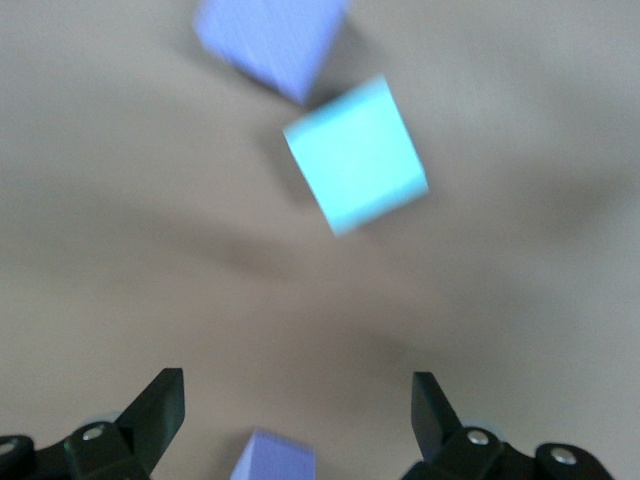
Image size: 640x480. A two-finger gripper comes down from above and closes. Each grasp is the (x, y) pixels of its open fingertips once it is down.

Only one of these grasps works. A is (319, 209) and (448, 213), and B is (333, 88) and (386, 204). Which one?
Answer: B

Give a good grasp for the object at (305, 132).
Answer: [[294, 184], [413, 122]]

